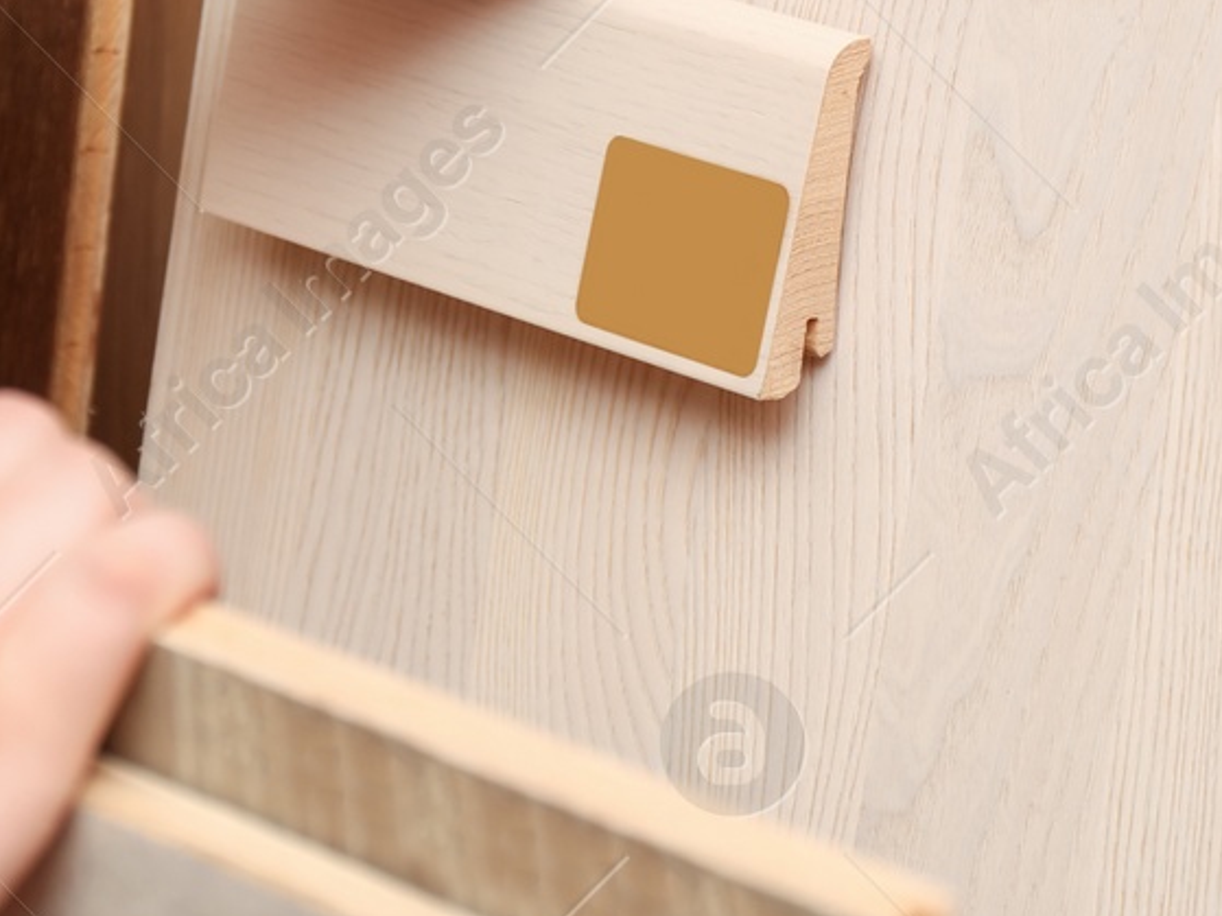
Input: Am I right that the gold square label at x=683, y=252 is wider than 9.1 centimetres? (yes/no)
Output: no
Input: Give me the range from the camera to the gold square label at x=683, y=252. In cm, please. Tell me briefly.
Output: About 88.2 centimetres from the camera.
